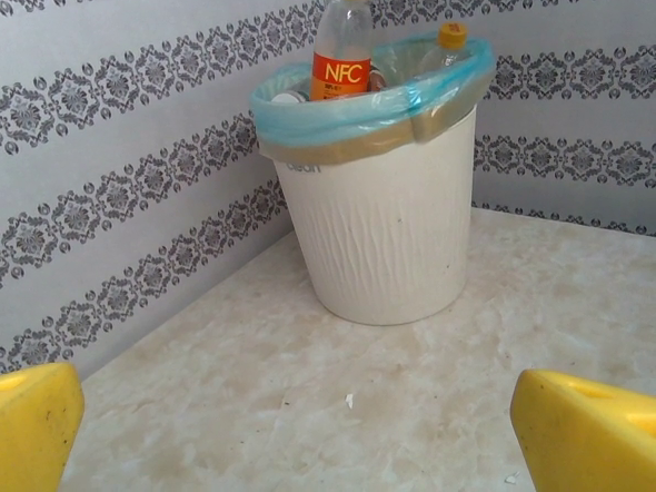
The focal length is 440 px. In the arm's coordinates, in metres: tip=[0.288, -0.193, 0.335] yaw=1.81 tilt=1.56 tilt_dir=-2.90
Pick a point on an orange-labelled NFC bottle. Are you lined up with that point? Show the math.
Orange-labelled NFC bottle: at (341, 61)
Where the gripper would land, going straight down: below the image
Offset right in the image ≈ 0.048 m
Offset up in the image ≈ 0.377 m
Image right, in the arm's axes = (cos(yaw), sin(yaw)) = (cos(1.81), sin(1.81)) = (-0.237, 0.972)
Image up, in the arm's axes = (-sin(yaw), cos(yaw)) = (-0.972, -0.237)
Move = offset right × image right + offset up × image up = 0.048 × (-0.237, 0.972) + 0.377 × (-0.972, -0.237) = (-0.378, -0.043) m
Target = tip + move = (0.288, -0.193) + (-0.378, -0.043) = (-0.090, -0.236) m
Length of the move = √((-0.378)² + (-0.043)²) = 0.380 m
Lined up (within 0.02 m)? 0.380 ≥ 0.02, so no
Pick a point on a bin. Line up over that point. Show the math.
Bin: at (378, 226)
Where the gripper would land, going straight down: below the image
Offset right in the image ≈ 0.062 m
Offset up in the image ≈ 0.372 m
Image right, in the arm's axes = (cos(yaw), sin(yaw)) = (cos(1.81), sin(1.81)) = (-0.237, 0.972)
Image up, in the arm's axes = (-sin(yaw), cos(yaw)) = (-0.972, -0.237)
Move = offset right × image right + offset up × image up = 0.062 × (-0.237, 0.972) + 0.372 × (-0.972, -0.237) = (-0.376, -0.028) m
Target = tip + move = (0.288, -0.193) + (-0.376, -0.028) = (-0.088, -0.221) m
Length of the move = √((-0.376)² + (-0.028)²) = 0.377 m
Already lined up (within 0.02 m)? 0.377 ≥ 0.02, so no
